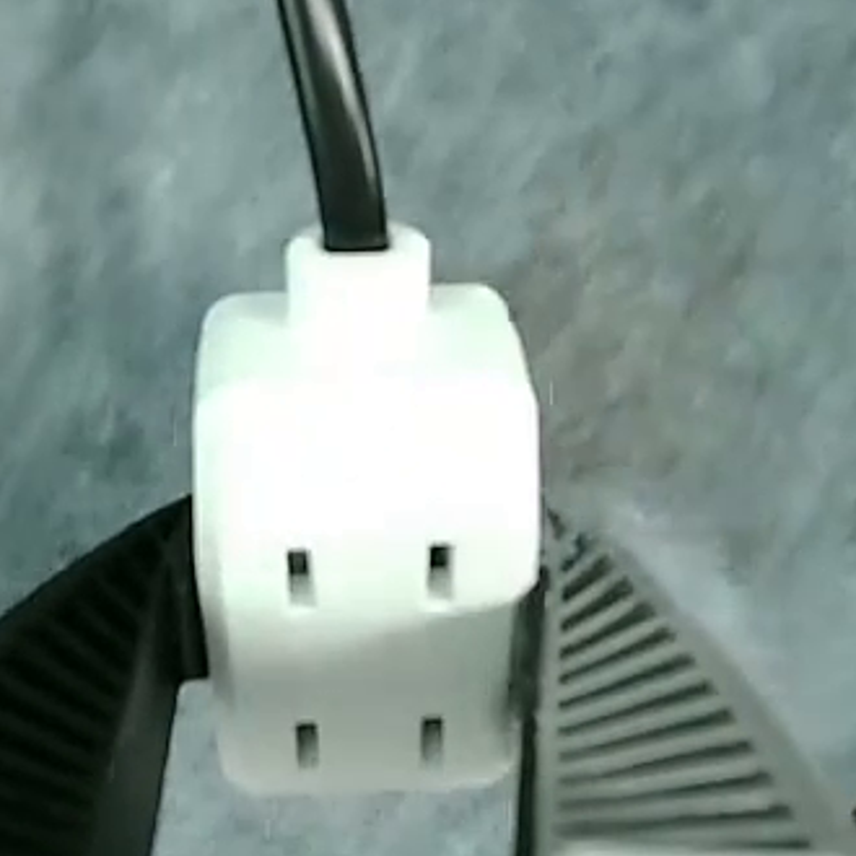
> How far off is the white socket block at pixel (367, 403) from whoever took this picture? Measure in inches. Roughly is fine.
4 in
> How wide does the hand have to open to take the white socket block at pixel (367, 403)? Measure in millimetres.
31 mm
